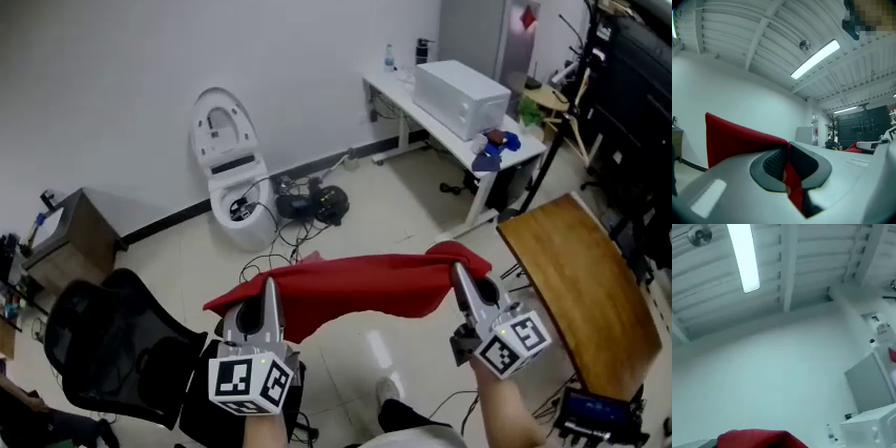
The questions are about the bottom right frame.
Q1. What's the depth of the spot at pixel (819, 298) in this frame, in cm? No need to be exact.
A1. It's about 266cm away.

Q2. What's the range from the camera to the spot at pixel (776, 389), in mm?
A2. Estimated at 1581mm.

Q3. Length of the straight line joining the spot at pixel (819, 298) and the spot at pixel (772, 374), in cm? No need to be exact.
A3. Somewhere around 165cm.

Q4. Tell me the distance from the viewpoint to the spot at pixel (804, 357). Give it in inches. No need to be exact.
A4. Somewhere near 74in.

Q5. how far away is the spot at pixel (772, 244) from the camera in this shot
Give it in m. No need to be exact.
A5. I'd estimate 1.62m.

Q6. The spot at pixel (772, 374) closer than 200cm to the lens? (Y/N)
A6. Y

